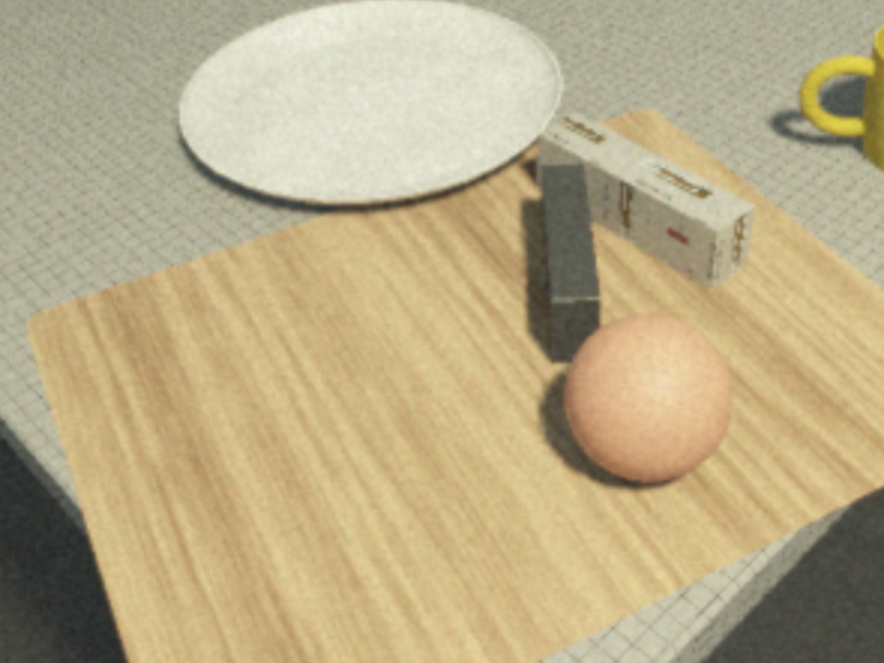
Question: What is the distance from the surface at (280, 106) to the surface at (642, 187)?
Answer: 25 centimeters

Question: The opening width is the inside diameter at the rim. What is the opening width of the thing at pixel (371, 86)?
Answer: 23 centimeters

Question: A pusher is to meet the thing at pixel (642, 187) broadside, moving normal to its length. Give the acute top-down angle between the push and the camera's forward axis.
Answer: 49 deg

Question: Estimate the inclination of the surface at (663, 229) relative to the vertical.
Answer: 0 deg

